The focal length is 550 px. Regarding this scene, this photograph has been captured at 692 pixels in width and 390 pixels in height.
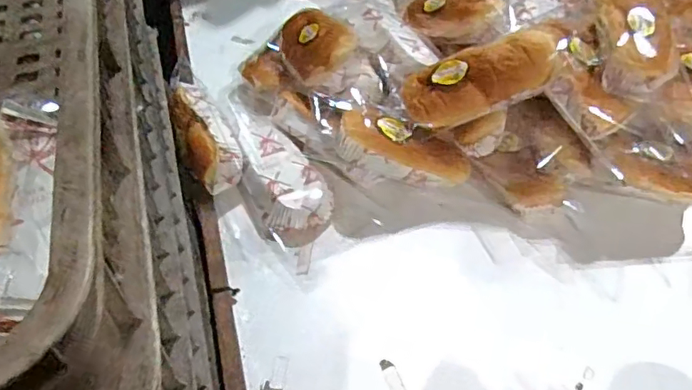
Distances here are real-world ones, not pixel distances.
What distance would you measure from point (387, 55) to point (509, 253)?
0.858 ft

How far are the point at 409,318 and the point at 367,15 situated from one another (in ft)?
1.197

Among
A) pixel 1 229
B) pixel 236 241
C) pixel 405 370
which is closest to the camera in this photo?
pixel 1 229

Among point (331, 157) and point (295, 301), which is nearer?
point (295, 301)

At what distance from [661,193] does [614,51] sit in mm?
149

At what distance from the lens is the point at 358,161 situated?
0.552 metres

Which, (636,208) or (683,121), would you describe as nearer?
(683,121)

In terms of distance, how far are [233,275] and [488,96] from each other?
309 millimetres

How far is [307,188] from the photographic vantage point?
1.870 feet

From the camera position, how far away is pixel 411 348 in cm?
50.0

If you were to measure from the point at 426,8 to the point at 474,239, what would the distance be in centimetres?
29.4

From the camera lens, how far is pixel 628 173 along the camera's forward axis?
0.552 metres

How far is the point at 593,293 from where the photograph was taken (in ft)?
1.755

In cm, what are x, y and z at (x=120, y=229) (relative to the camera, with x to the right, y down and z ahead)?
(-11.8, 1.8, 28.7)

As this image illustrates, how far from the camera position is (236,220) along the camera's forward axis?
595 mm

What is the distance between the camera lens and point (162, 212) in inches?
15.92

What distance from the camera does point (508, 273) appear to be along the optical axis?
21.73 inches

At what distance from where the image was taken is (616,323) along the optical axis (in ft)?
1.684

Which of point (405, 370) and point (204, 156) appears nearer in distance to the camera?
point (405, 370)

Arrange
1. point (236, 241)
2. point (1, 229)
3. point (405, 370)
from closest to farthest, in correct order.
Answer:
1. point (1, 229)
2. point (405, 370)
3. point (236, 241)

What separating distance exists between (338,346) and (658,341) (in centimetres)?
29.2

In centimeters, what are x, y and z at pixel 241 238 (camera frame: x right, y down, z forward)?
(-11.0, 4.6, 57.7)

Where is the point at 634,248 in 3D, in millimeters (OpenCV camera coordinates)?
(314, 59, 599)
